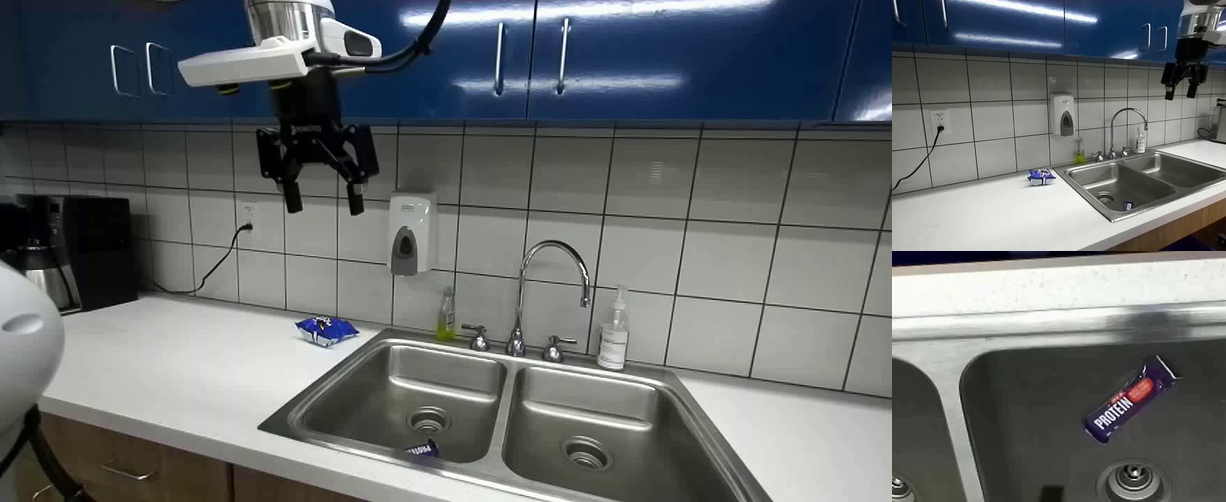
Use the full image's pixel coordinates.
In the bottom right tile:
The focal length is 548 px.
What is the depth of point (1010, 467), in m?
0.765
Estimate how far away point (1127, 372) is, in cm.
70.8
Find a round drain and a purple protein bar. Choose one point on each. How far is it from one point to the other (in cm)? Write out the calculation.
Round drain: pixel (1134, 488), depth ~ 82.6 cm
Purple protein bar: pixel (1129, 401), depth ~ 71.9 cm
Offset across the image ~ 12.4 cm
Depth offset = 82.6 - 71.9 = 10.7 cm
Total distance = sqrt(offset across the image**2 + depth offset**2) = sqrt(12.4**2 + 10.7**2) = 16.4 cm
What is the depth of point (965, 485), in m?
0.658
